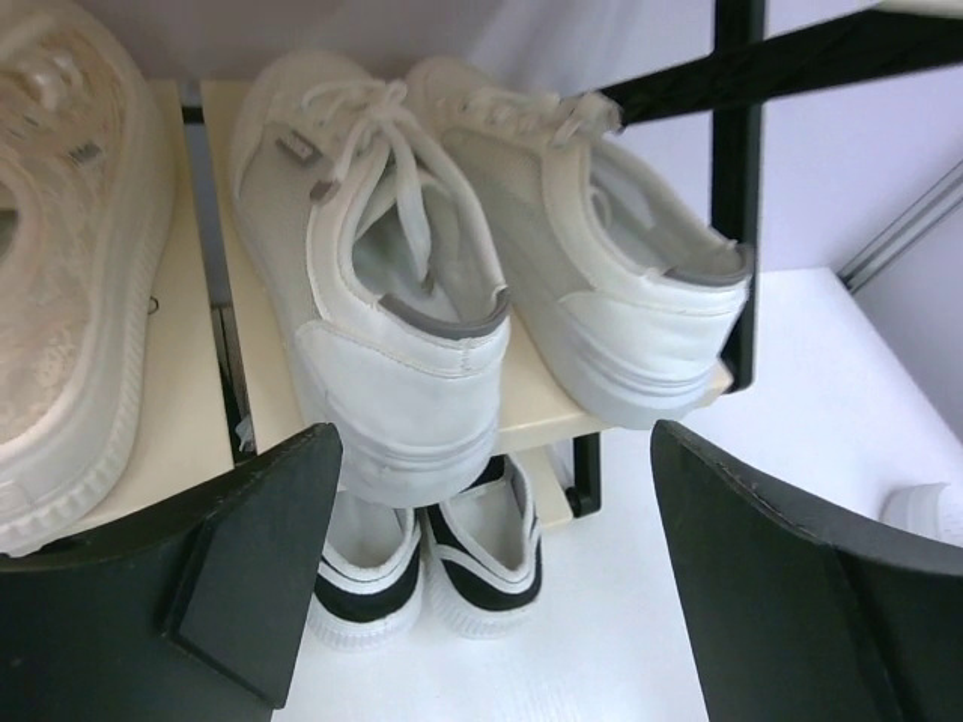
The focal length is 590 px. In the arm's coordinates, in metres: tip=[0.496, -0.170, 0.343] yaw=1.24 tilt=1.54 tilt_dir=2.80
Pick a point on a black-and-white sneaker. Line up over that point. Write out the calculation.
Black-and-white sneaker: pixel (366, 602)
Going straight down, the gripper lands at: (375, 671)
Gap right in the image: about -0.016 m
Gap up in the image: about 0.018 m
Image right, in the arm's axes = (cos(yaw), sin(yaw)) = (cos(1.24), sin(1.24)) = (0.325, 0.946)
Image up, in the arm's axes = (-sin(yaw), cos(yaw)) = (-0.946, 0.325)
Move = gap right * image right + gap up * image up = -0.016 * (0.325, 0.946) + 0.018 * (-0.946, 0.325) = (-0.022, -0.009) m
Goal = tip + move = (0.496, -0.170) + (-0.022, -0.009) = (0.474, -0.179) m
Length of the move = sqrt((-0.022)^2 + (-0.009)^2) = 0.024 m
Lined up to begin with (within 0.02 m)? 0.024 >= 0.02, so no
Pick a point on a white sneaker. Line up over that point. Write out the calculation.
White sneaker: pixel (626, 289)
Going straight down, the gripper lands at: (375, 671)
Gap right in the image: about 0.055 m
Gap up in the image: about 0.080 m
Image right, in the arm's axes = (cos(yaw), sin(yaw)) = (cos(1.24), sin(1.24)) = (0.325, 0.946)
Image up, in the arm's axes = (-sin(yaw), cos(yaw)) = (-0.946, 0.325)
Move = gap right * image right + gap up * image up = 0.055 * (0.325, 0.946) + 0.080 * (-0.946, 0.325) = (-0.058, 0.078) m
Goal = tip + move = (0.496, -0.170) + (-0.058, 0.078) = (0.438, -0.092) m
Length of the move = sqrt((-0.058)^2 + 0.078^2) = 0.097 m
Lined up to begin with (within 0.02 m)? 0.097 >= 0.02, so no
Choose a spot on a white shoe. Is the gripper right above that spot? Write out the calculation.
White shoe: pixel (85, 154)
Going straight down, the gripper lands at: (375, 671)
Gap right in the image: about -0.142 m
Gap up in the image: about 0.105 m
Image right, in the arm's axes = (cos(yaw), sin(yaw)) = (cos(1.24), sin(1.24)) = (0.325, 0.946)
Image up, in the arm's axes = (-sin(yaw), cos(yaw)) = (-0.946, 0.325)
Move = gap right * image right + gap up * image up = -0.142 * (0.325, 0.946) + 0.105 * (-0.946, 0.325) = (-0.145, -0.100) m
Goal = tip + move = (0.496, -0.170) + (-0.145, -0.100) = (0.351, -0.270) m
Length of the move = sqrt((-0.145)^2 + (-0.100)^2) = 0.176 m
Lined up (within 0.02 m)? 0.176 >= 0.02, so no
